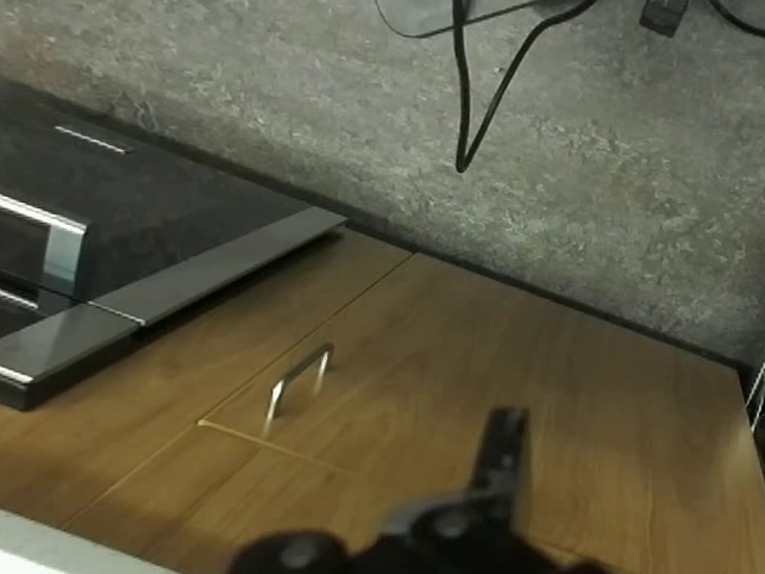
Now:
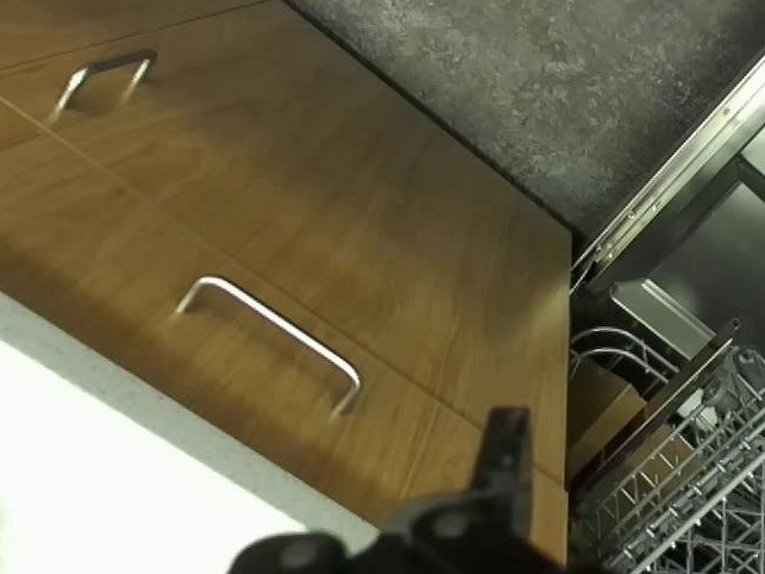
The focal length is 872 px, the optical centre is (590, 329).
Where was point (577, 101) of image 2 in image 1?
[701, 246]
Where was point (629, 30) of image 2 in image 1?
[728, 167]
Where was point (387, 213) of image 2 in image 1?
[558, 413]
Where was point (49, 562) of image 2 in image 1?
out of view
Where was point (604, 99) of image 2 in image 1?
[726, 235]
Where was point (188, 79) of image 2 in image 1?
[363, 354]
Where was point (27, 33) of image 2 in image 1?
[232, 364]
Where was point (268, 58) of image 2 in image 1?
[422, 309]
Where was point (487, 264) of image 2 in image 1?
[663, 430]
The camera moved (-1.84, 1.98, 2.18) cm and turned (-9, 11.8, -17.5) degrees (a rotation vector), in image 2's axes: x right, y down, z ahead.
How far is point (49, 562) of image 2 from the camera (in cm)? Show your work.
Match in image 1: out of view, so can't triangulate
Estimated depth ≈ 42.4 cm
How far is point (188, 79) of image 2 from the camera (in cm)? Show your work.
Match in image 1: (363, 354)
Lens distortion: small
With the camera's turn undone = (363, 354) rotated by (9, -11.8, 17.5) degrees = (180, 109)
Shift in y = 109 − 79 = 30 px
Pixels from centre = 109 − 329 = -220 px
Depth = (focal length × move down − pixels from centre × move ahead) / shift = (872 × 1.98 − (-220) × 2.18) / 30 = (1726.56 − (-479.6)) / 30 = 2206.16 / 30 = 73.5 cm
